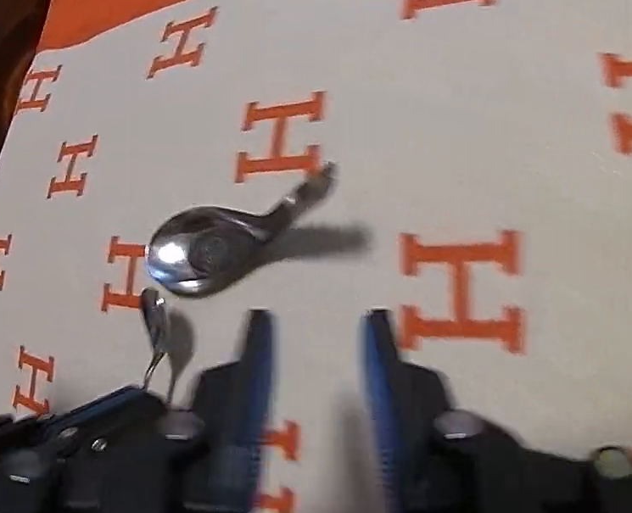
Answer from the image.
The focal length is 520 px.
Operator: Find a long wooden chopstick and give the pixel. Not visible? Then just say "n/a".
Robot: n/a
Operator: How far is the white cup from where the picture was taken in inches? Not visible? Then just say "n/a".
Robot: n/a
